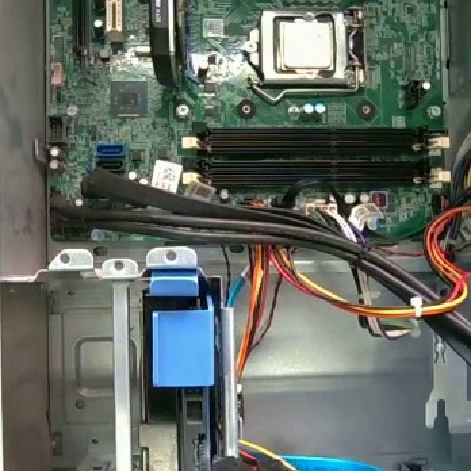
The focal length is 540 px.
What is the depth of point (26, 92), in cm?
28.3
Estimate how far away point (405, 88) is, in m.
0.333
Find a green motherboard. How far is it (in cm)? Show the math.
Location: (126, 123)
Endpoints: (48, 85), (441, 85)
Apparent size = 441 - 48 = 393 px
True size ≈ 24.3 cm
Distance = focal length · true size / apparent size = 540 · 24.3 / 393 = 33.4 cm
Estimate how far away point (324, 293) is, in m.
0.259
